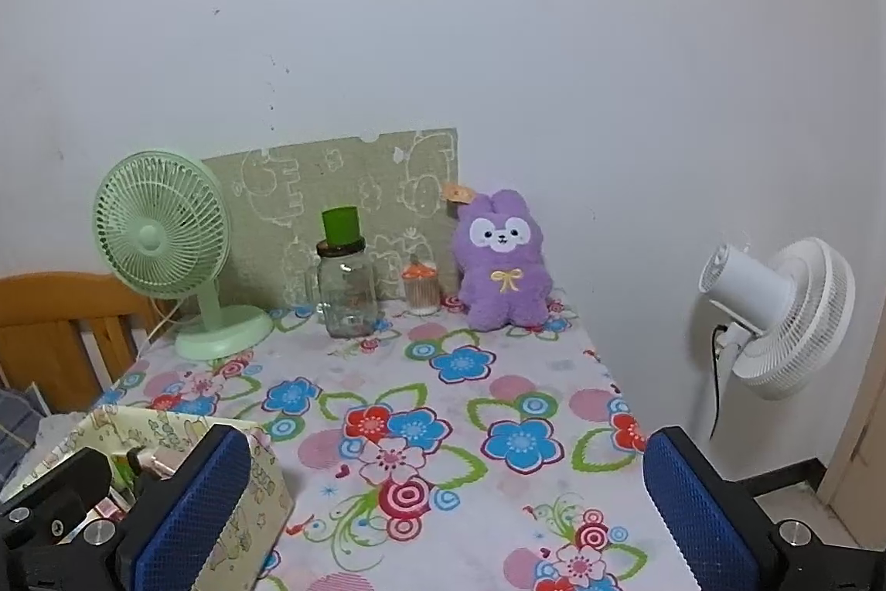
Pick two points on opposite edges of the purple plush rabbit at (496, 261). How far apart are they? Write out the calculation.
Physical span ≈ 12.2 cm
Endpoints: (460, 267), (541, 255)
Apparent span = √((541 − 460)² + (267 − 255)²) = 82 px
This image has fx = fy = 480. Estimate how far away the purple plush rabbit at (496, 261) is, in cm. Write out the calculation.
Distance = focal length × physical span / apparent span = 480 × 12.2 / 82 = 71.4 cm
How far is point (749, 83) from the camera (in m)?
0.680
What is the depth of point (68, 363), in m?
0.832
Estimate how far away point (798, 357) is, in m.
0.558
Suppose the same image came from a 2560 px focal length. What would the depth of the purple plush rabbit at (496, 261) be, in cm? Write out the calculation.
Distance = focal length × physical span / apparent span = 2560 × 12.2 / 82 = 380.9 cm
